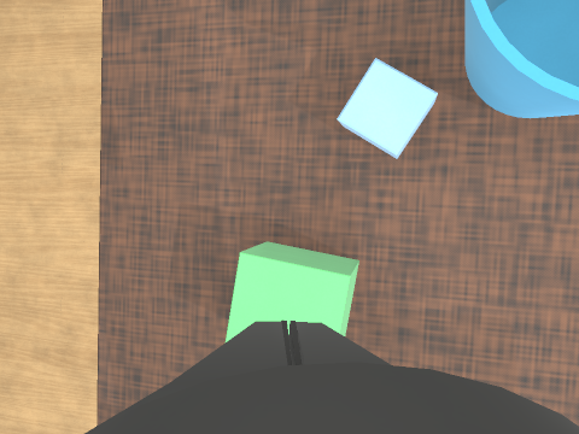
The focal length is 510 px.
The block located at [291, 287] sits 208mm from the camera.
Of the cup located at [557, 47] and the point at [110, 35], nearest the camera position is the cup located at [557, 47].
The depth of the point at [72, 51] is 1053mm.
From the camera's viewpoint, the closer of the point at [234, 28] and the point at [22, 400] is the point at [234, 28].
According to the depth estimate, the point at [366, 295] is 248mm from the camera.
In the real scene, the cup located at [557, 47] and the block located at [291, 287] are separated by 149mm, point to point.
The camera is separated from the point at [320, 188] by 250mm.
